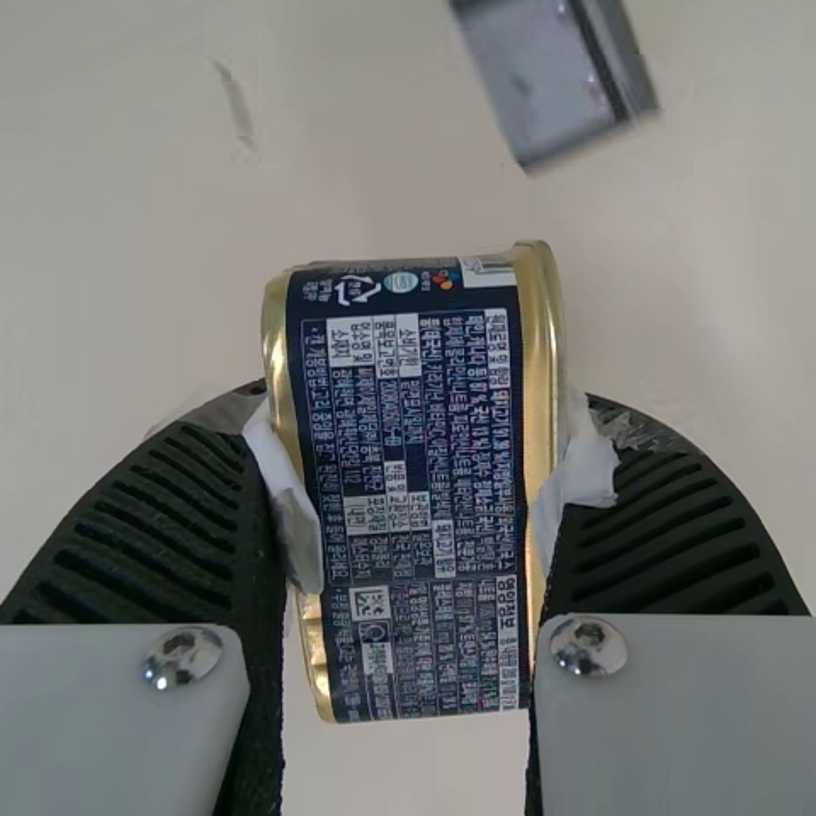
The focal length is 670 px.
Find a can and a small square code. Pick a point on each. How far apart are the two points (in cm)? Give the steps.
Can: at (485, 561), depth: about 10.9 cm
Small square code: at (371, 602), depth: about 10.9 cm
Difference across the image: about 2.0 cm
Depth difference = 10.9 - 10.9 = 0.0 cm
Total distance = sqrt(difference across the image^2 + depth difference^2) = sqrt(2.0^2 + 0.0^2) = 2.0 cm
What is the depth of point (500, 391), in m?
0.101
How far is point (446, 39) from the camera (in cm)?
19.6
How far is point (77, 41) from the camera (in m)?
0.177
